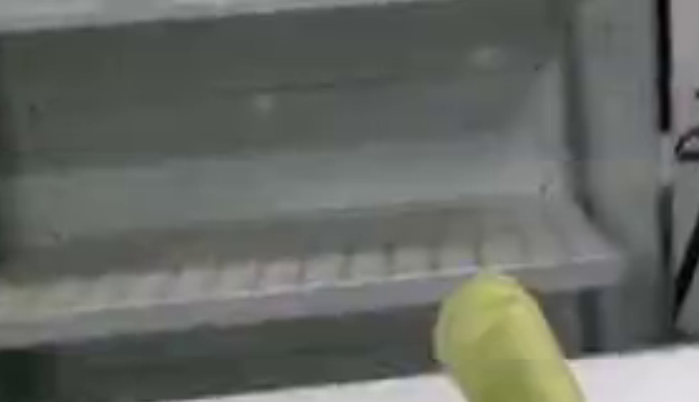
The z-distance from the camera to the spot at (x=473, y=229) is 121.7 centimeters.
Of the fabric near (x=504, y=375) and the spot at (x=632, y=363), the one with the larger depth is the spot at (x=632, y=363).
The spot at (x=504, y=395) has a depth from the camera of 22.2 centimeters.
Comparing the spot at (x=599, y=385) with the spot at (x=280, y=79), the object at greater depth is the spot at (x=280, y=79).
